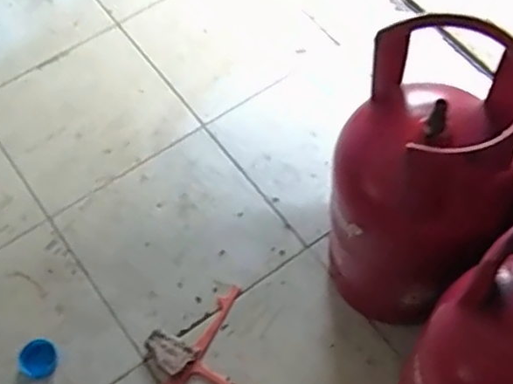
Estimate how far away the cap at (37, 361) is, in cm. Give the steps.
Edges: (37, 338), (37, 380)
Real span ≈ 8.4 cm
Span in the image = 380 - 338 = 42 px
Focal length ≈ 640 px
Depth = focal length · real span / span in the image = 640 · 8.4 / 42 = 128.0 cm
